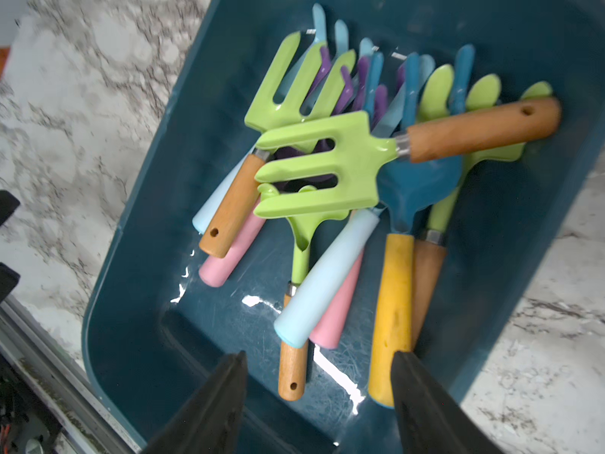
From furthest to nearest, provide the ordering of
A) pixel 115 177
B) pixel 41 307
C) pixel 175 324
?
1. pixel 41 307
2. pixel 115 177
3. pixel 175 324

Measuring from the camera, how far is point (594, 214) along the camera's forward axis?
0.532 ft

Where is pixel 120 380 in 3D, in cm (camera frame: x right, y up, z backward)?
(-14.7, -11.6, -21.2)

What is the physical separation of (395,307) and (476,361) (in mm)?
48

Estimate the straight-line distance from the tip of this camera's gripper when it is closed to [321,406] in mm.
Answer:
151

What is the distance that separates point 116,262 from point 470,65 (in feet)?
0.941

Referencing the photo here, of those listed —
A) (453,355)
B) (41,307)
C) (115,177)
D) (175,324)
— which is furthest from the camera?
(41,307)

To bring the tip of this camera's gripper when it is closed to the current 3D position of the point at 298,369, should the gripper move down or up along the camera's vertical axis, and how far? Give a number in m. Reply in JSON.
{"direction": "down", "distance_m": 0.056}

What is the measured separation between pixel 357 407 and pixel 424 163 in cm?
18.4

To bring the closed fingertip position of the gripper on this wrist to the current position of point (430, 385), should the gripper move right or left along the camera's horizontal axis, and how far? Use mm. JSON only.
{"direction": "right", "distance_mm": 34}

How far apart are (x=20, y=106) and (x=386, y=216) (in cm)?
50.9

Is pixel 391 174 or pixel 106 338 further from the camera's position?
pixel 106 338

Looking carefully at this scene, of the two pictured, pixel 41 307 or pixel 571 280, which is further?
pixel 41 307

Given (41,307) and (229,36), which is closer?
(229,36)

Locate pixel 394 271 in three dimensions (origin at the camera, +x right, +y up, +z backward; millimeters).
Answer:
(60, -27, -163)

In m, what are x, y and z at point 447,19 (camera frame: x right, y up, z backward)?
(0.094, 0.125, -0.159)

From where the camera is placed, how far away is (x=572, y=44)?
0.125 m

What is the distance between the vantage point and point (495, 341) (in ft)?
0.396

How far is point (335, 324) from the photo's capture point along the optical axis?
18.9cm

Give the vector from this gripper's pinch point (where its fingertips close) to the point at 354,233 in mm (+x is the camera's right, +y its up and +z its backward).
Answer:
(31, 46, -75)

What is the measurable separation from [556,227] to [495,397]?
0.131m

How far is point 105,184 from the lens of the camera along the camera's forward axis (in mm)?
310

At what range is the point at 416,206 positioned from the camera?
0.554 feet

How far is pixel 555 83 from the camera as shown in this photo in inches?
5.67

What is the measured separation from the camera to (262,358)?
0.770 ft

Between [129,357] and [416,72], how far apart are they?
31.4cm

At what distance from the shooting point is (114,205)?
11.99 inches
